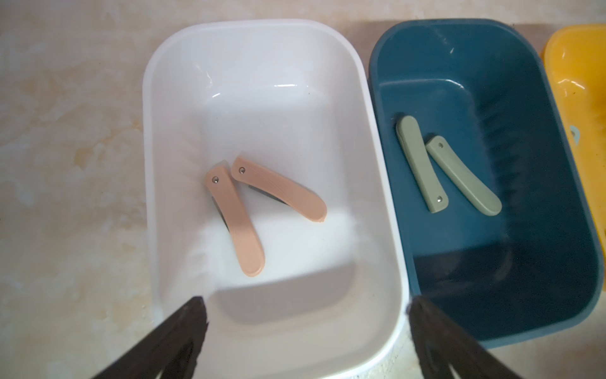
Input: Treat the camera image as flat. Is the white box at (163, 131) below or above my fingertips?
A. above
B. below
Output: A.
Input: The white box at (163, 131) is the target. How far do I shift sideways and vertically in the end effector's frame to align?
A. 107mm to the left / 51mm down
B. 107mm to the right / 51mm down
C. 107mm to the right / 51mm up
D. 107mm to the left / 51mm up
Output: D.
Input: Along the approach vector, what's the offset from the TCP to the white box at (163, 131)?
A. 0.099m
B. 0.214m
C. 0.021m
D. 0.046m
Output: A.
